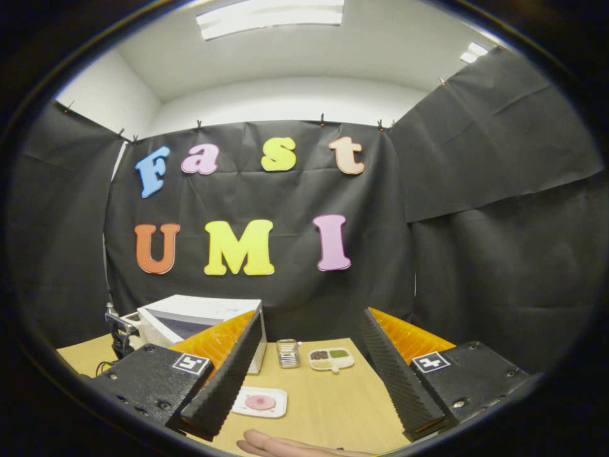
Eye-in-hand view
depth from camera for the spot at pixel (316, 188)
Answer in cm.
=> 105.0 centimeters
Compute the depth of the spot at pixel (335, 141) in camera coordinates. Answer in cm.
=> 113.6 centimeters
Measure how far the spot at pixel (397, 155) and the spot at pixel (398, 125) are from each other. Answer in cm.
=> 25.0 centimeters
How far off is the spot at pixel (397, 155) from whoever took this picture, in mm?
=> 1121 millimeters
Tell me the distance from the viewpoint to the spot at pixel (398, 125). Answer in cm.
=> 108.0 centimeters
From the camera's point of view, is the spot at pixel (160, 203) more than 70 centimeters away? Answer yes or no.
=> yes
